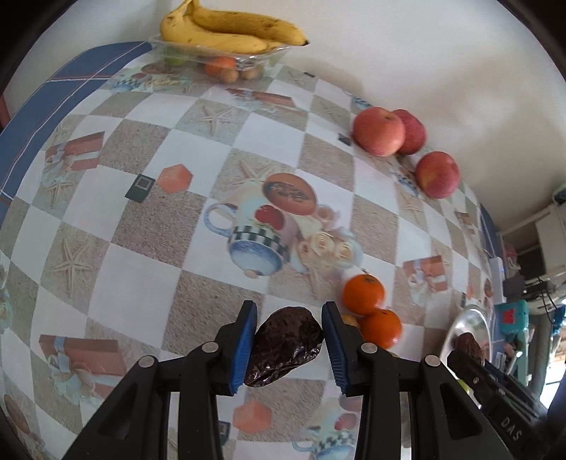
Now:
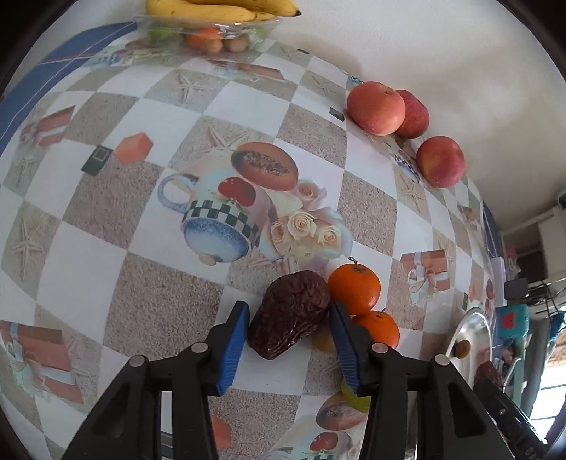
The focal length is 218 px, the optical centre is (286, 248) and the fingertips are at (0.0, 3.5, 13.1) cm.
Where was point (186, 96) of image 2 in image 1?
[214, 129]
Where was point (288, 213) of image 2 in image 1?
[311, 233]
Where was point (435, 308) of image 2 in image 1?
[434, 306]
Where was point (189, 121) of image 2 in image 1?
[221, 153]
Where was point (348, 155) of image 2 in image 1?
[357, 179]
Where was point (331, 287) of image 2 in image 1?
[347, 292]
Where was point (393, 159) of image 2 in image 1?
[395, 177]
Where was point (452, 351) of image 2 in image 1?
[450, 345]
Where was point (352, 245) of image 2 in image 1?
[362, 257]
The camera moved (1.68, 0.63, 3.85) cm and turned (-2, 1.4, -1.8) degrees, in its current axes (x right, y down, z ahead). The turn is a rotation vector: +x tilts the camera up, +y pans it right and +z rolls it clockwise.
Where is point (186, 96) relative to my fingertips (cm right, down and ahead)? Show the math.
In image 1: (214, 129)
Lens distortion: too large to triangulate
Depth ≈ 14.6 cm
Right of the camera ≈ -9.1 cm
Down from the camera ≈ -13.8 cm
From the fingertips = (right, down, depth) − fingertips = (-9.1, -13.8, 14.6) − (0.0, 3.5, 13.1) = (-9.1, -17.3, 1.5) cm
Is that point where the fingertips would close? no
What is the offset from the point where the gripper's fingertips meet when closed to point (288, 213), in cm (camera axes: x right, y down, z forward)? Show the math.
In image 1: (311, 233)
Lens distortion: small
With the camera's turn undone = (311, 233) rotated by (2, -1.4, 1.8) degrees = (306, 226)
Shift in x = 306 − 288 = 18 px
Pixels from centre = 306 − 286 = 20 px
Depth = (focal length × move right − pixels from centre × move ahead) ÷ shift = (218 × 1.68 − 20 × 3.85) ÷ 18 = (366.24 − 77) ÷ 18 = 289.24 ÷ 18 = 16.1 cm
Right of the camera = (x − centre x) × depth ÷ focal length = (288 − 286) × 16.1 ÷ 218 = 0.1 cm
Down from the camera = (y − centre y) × depth ÷ focal length = (213 − 248) × 16.1 ÷ 218 = -2.6 cm
From the fingertips = (right, down, depth) − fingertips = (0.1, -2.6, 16.1) − (0.0, 3.5, 13.1) = (0.1, -6.1, 3.0) cm
Is that point where the fingertips would close? no
